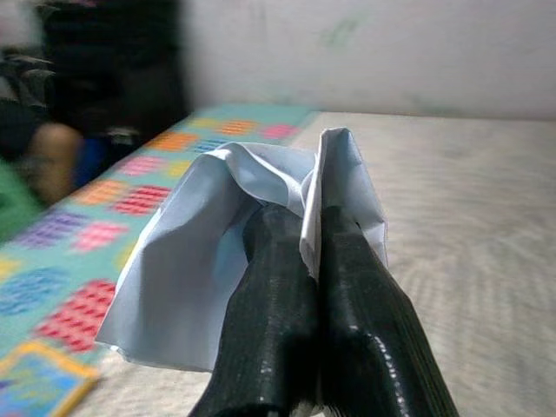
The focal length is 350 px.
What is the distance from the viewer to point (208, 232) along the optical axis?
0.102 m

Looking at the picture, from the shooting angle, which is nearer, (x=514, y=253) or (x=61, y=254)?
(x=514, y=253)

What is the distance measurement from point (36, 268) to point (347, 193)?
0.877 metres

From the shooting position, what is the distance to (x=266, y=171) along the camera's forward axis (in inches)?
3.99

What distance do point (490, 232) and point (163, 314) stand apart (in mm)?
804

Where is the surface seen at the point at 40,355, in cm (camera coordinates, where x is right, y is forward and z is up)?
(-38.7, 57.2, -24.2)

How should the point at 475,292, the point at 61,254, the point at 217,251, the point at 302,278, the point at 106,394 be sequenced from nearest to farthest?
the point at 302,278 < the point at 217,251 < the point at 106,394 < the point at 475,292 < the point at 61,254

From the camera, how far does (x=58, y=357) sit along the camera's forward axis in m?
0.567

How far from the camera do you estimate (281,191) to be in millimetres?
101

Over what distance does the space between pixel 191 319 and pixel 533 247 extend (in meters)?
0.795

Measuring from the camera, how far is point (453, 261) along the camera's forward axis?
674 millimetres

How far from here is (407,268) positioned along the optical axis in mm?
670

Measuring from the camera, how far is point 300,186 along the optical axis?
0.325 ft

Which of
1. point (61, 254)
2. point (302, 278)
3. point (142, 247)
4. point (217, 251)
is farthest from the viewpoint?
point (61, 254)

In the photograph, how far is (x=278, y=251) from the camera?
2.81 inches

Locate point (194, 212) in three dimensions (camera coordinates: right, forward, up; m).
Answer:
(-0.023, 0.097, -0.002)

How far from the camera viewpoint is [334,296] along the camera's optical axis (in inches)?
2.44

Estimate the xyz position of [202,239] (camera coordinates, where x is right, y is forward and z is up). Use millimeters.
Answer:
(-22, 101, -9)

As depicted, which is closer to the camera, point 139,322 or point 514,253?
point 139,322

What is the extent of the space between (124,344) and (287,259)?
0.043 meters

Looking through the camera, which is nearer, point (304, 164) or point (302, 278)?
point (302, 278)

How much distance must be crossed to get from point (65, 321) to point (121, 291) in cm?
68.5

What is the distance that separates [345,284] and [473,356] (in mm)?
566
